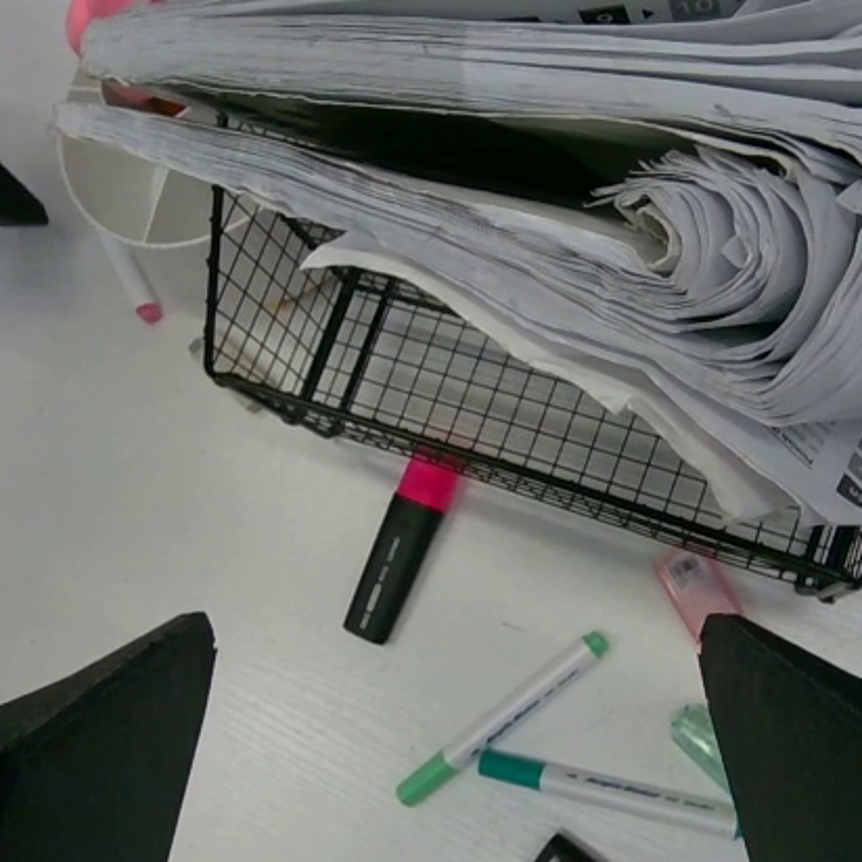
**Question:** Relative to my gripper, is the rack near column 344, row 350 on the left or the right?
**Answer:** left

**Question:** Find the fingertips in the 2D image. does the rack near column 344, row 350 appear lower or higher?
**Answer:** higher

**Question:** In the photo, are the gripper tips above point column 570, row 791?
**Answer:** yes

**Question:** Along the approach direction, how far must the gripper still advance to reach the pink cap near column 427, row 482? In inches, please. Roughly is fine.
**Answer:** 8 in

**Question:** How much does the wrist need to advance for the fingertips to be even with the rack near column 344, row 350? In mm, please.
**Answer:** 276 mm

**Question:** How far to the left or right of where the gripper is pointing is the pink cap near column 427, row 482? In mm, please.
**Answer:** 14 mm left

